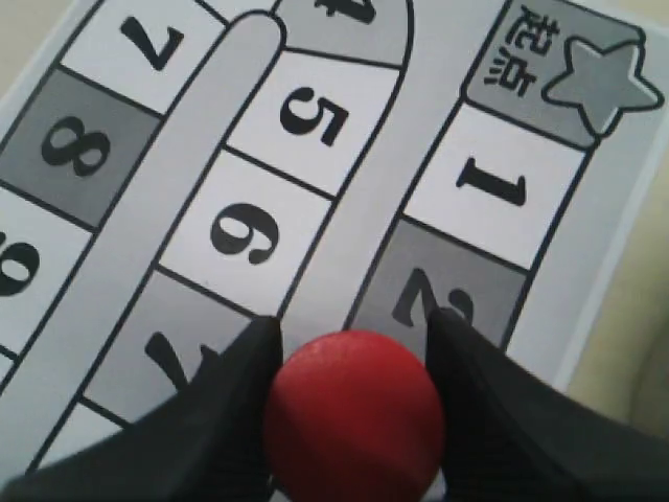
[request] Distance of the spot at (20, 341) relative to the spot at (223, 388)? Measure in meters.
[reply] Measured in 3D, the distance from the spot at (223, 388) to the spot at (20, 341) is 0.117 meters.
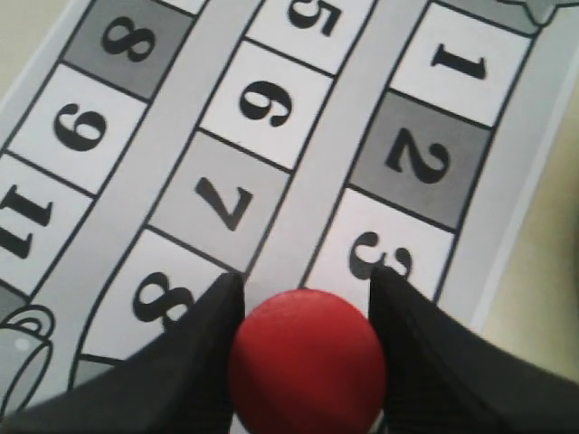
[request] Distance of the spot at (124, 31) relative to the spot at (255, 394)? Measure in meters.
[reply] Measured in 3D, the distance from the spot at (255, 394) to the spot at (124, 31) is 0.173 meters.
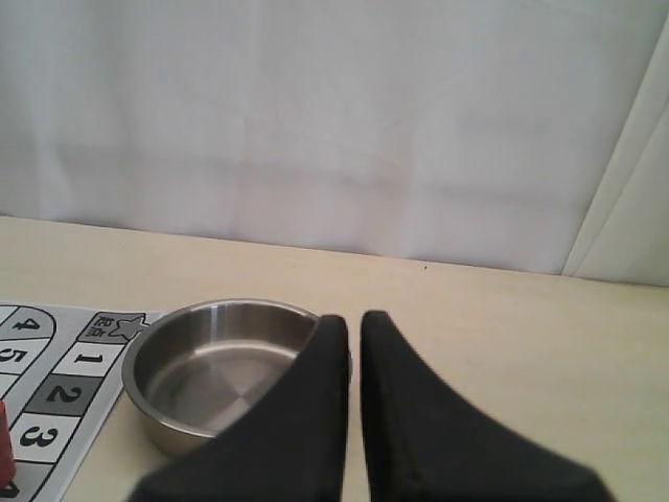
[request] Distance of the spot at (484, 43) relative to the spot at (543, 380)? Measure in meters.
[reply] Measured in 3D, the distance from the spot at (543, 380) to the spot at (484, 43) is 0.384 meters.
